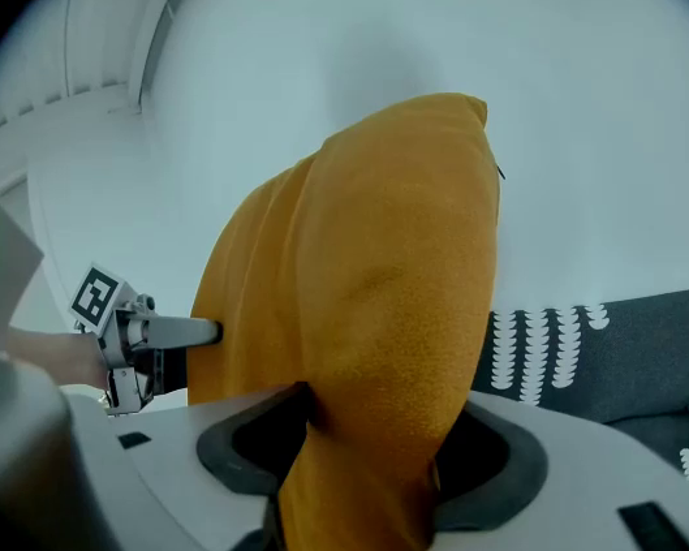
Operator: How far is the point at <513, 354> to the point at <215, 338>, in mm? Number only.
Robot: 504
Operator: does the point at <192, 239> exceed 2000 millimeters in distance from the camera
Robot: No.
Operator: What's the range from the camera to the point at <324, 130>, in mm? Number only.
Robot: 417
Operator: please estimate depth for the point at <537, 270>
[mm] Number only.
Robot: 279
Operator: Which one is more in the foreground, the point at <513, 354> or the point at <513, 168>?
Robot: point at <513, 168>
